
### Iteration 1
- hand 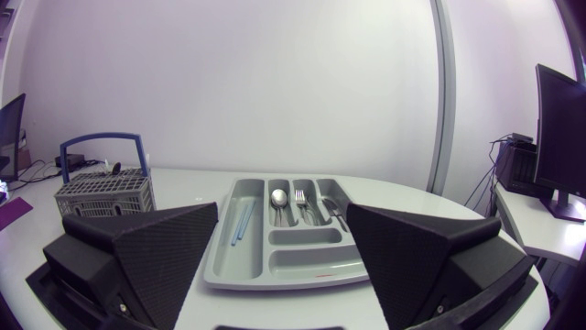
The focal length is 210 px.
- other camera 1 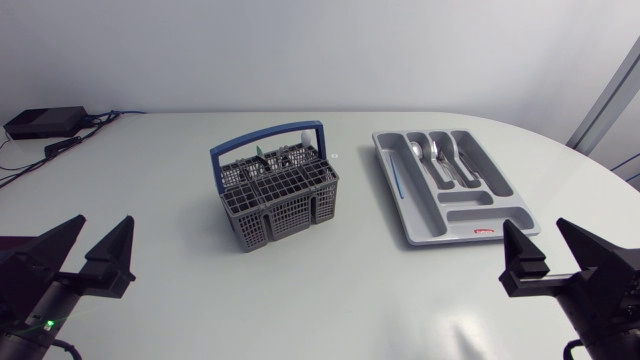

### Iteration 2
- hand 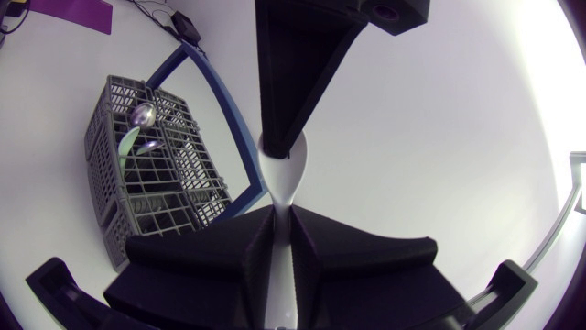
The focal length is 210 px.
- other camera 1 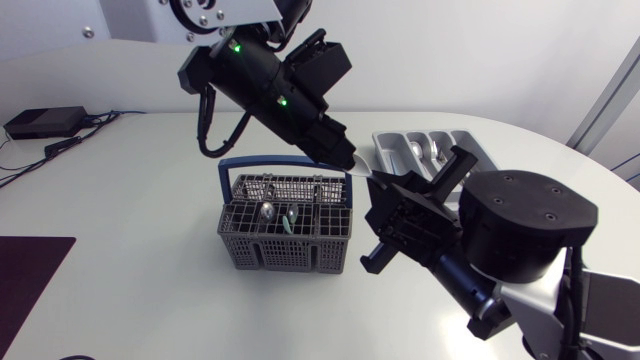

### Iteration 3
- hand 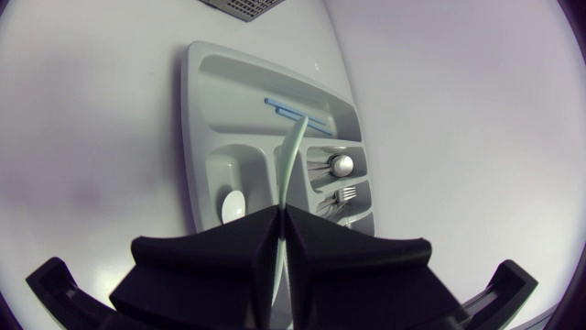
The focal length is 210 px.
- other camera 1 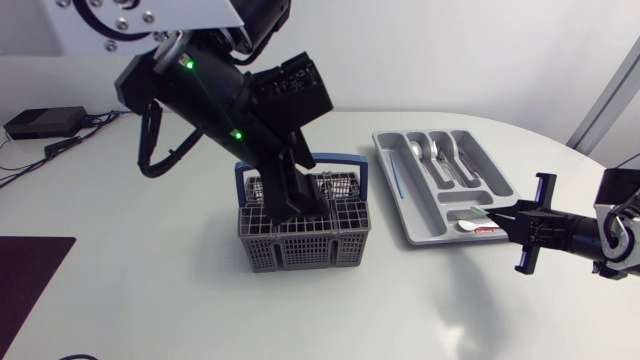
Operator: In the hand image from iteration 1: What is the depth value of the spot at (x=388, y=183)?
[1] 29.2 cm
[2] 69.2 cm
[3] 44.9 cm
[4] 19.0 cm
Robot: [2] 69.2 cm
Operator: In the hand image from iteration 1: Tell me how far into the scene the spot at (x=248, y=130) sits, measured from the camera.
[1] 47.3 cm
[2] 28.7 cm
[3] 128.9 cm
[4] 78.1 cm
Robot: [4] 78.1 cm
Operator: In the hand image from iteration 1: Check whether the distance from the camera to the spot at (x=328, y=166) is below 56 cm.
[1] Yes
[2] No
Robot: [2] No
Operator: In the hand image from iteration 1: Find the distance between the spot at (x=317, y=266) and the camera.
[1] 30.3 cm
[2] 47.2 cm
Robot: [1] 30.3 cm
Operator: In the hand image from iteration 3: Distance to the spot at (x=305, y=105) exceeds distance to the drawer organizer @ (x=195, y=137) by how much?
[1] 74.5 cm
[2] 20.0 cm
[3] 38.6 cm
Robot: [2] 20.0 cm
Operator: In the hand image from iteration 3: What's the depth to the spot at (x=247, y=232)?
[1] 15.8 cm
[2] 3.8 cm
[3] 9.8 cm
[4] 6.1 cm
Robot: [4] 6.1 cm
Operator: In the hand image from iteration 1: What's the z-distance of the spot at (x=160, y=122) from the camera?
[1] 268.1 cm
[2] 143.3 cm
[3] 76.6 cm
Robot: [3] 76.6 cm
